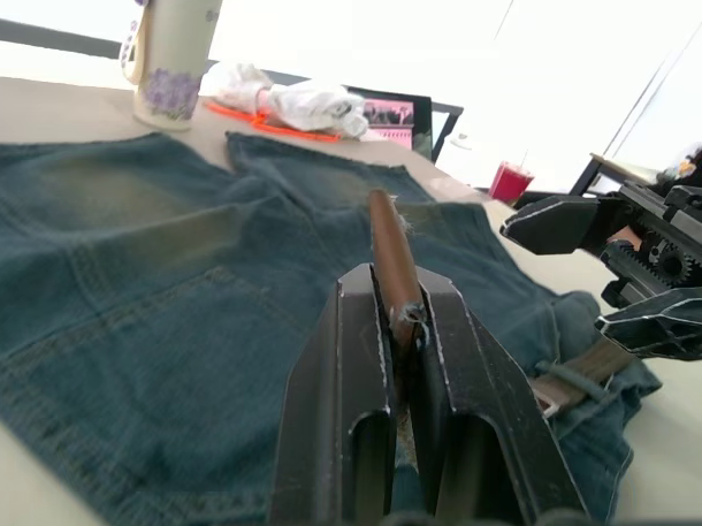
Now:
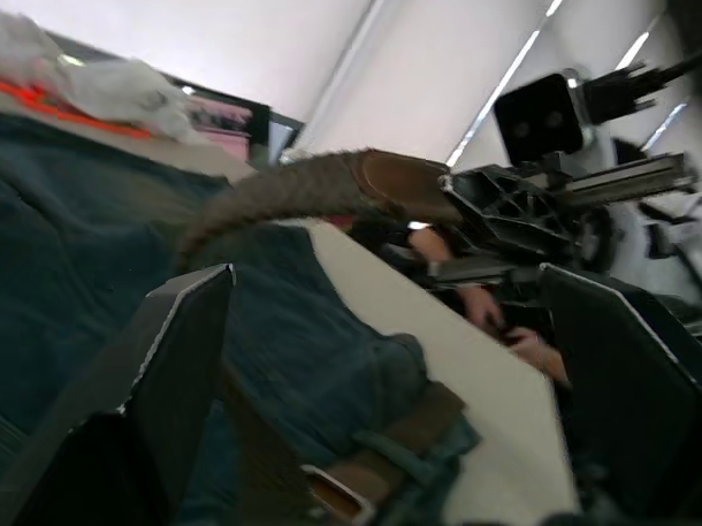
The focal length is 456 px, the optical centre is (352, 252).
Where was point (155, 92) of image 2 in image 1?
[342, 102]
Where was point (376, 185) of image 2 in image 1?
moved
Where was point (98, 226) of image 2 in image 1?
[327, 211]
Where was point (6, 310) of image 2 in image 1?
[291, 267]
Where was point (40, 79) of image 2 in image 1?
[263, 106]
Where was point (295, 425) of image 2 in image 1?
hidden
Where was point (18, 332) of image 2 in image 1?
[301, 280]
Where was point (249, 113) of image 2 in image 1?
[410, 106]
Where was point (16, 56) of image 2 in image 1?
[247, 92]
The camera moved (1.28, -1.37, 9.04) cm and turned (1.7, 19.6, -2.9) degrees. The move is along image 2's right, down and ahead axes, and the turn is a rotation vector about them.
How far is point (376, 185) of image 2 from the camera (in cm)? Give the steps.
In image 1: it moved, so can't triangulate
Estimated depth ≈ 14.3 cm
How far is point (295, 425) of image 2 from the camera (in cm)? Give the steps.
In image 1: hidden, so can't triangulate
Estimated depth ≈ 27.5 cm
